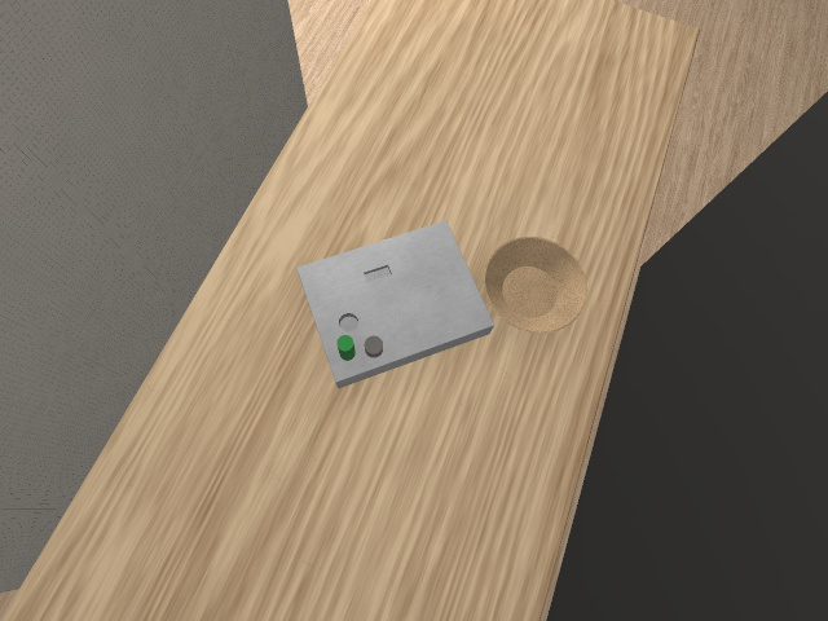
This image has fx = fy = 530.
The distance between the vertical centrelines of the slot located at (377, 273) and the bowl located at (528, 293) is 7.6 inches.
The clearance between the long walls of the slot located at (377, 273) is 0.5 inches.
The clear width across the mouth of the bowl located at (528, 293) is 4.9 inches.
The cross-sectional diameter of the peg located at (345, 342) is 0.7 inches.
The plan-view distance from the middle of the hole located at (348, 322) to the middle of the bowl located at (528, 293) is 9.1 inches.
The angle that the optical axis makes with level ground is 69 degrees.
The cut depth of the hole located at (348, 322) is 0.5 inches.
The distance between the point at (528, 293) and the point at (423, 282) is 5.4 inches.
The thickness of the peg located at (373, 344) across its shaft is 0.8 inches.
